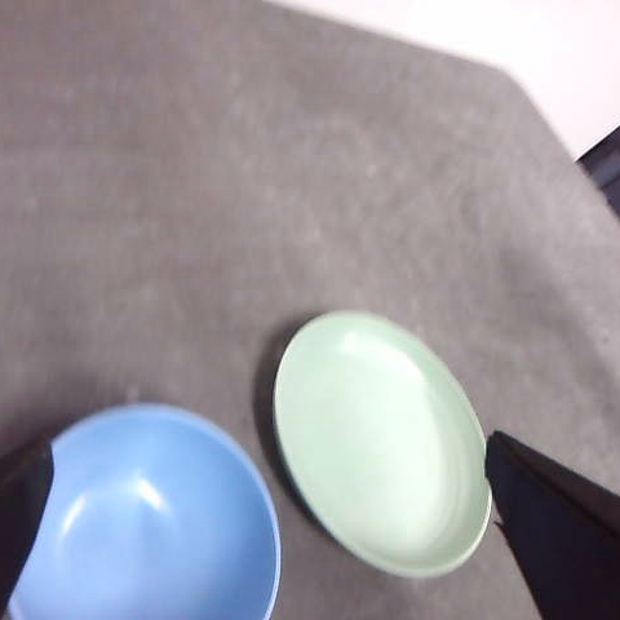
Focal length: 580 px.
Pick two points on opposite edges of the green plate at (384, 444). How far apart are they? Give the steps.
Real size ≈ 20.2 cm
Edge pixels: (312, 320), (454, 568)
Apparent size = √((454 - 312)² + (568 - 320)²) = 286 px
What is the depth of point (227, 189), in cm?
52.1
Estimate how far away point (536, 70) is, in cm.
110.9
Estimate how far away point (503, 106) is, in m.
0.985
